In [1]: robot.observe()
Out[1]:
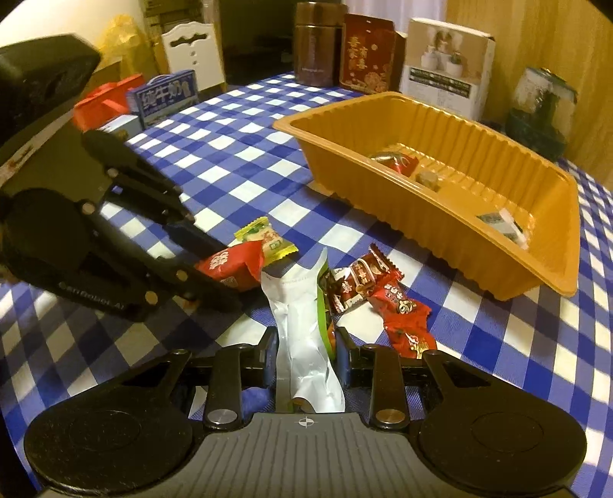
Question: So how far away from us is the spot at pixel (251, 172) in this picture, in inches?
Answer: Roughly 11.6 in.

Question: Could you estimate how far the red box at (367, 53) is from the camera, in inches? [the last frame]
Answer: 16.5 in from the camera.

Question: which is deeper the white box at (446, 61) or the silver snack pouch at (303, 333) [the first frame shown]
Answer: It's the white box.

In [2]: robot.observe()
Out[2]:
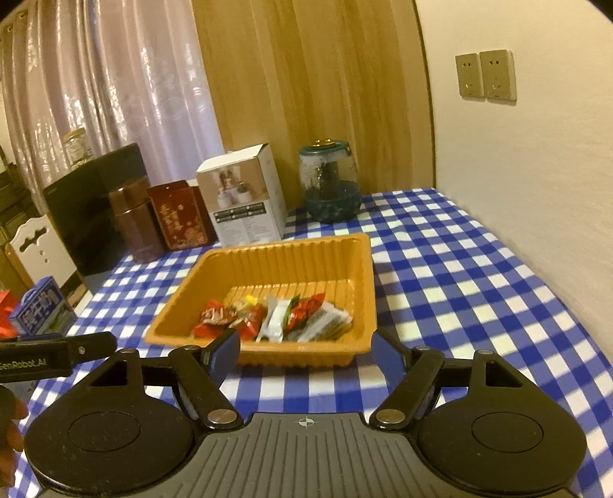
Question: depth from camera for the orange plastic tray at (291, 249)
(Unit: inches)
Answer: It's roughly 17.0 in from the lens.

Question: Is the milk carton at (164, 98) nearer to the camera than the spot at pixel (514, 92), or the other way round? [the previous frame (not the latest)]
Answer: The spot at pixel (514, 92) is in front.

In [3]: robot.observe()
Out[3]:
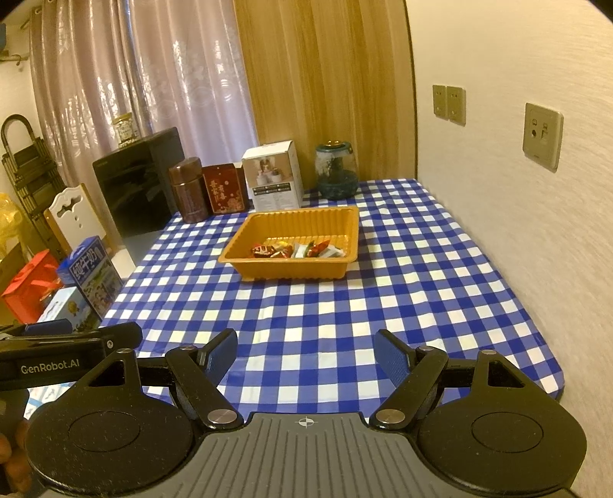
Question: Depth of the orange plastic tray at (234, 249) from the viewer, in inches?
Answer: Roughly 23.4 in.

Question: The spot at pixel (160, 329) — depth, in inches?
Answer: Maybe 18.8 in.

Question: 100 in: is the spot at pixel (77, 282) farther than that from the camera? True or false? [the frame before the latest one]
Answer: False.

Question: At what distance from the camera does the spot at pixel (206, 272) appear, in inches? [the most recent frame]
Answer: Roughly 24.5 in.

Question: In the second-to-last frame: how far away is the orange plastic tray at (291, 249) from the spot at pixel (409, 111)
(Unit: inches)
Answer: I'd say 18.2 in.

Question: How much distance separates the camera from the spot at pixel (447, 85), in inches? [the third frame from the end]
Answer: Estimated at 13.9 in.

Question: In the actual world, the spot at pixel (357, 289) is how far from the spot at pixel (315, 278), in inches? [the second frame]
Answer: Straight line: 3.2 in.

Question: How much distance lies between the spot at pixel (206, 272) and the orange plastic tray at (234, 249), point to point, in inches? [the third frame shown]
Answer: About 3.6 in.

